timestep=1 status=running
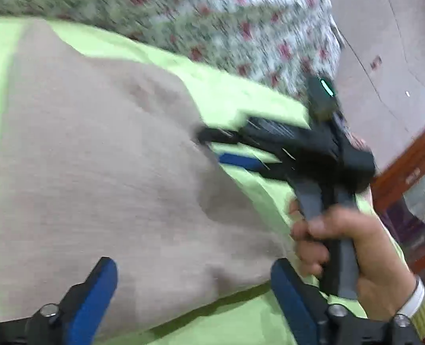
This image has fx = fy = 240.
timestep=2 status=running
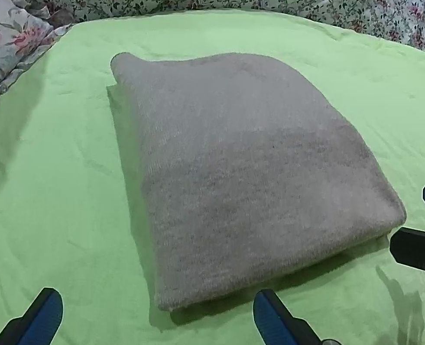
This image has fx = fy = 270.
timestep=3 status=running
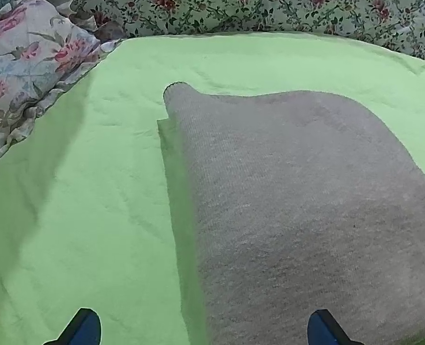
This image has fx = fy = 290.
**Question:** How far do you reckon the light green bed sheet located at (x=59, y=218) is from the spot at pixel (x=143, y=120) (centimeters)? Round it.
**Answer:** about 17 centimeters

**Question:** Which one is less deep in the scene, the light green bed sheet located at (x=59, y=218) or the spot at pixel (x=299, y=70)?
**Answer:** the light green bed sheet located at (x=59, y=218)

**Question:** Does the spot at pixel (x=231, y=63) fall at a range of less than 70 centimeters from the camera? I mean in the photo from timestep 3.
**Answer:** yes

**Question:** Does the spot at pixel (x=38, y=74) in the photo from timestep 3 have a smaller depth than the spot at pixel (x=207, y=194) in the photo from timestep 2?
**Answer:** no

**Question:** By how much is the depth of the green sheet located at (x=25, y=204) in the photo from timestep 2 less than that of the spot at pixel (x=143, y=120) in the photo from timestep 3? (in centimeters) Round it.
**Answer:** 15 centimeters

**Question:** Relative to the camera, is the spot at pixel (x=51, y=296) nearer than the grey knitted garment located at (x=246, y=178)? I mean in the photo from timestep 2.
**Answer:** yes

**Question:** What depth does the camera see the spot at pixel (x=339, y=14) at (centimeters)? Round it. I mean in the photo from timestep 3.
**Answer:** about 50 centimeters

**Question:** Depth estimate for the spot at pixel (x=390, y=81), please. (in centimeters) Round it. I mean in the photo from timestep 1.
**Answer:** about 131 centimeters

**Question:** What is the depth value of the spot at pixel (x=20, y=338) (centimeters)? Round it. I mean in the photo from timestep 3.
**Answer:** about 18 centimeters

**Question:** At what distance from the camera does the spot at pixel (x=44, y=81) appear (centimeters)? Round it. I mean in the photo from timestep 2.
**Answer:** about 38 centimeters

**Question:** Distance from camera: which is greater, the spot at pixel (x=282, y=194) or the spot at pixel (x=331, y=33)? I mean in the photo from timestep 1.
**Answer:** the spot at pixel (x=331, y=33)

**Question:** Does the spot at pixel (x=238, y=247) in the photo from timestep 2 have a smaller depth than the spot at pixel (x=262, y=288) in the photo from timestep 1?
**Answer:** yes

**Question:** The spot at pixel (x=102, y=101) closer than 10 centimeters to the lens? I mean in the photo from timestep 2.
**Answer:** no

